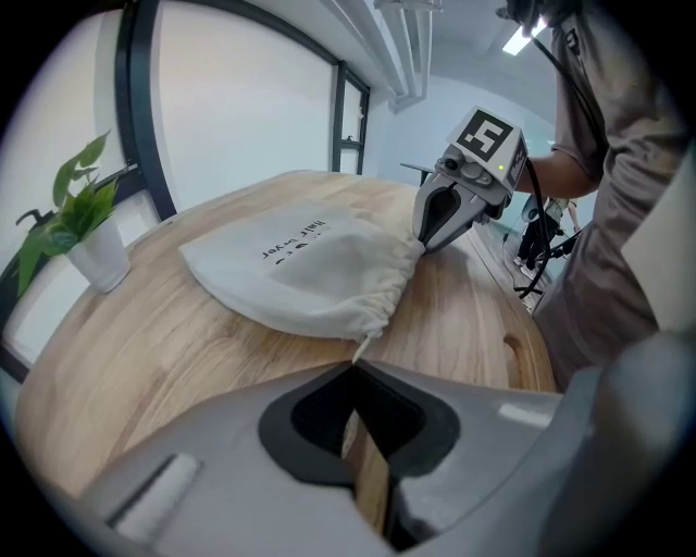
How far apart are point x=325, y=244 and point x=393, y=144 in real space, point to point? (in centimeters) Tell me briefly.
Estimated: 262.6 cm.
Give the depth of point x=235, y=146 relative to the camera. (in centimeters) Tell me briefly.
Maybe 61.7 cm.
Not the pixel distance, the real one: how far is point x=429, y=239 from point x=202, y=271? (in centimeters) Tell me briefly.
About 28.3 cm apart.
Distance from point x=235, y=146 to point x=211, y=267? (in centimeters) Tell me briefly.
About 96.3 cm.
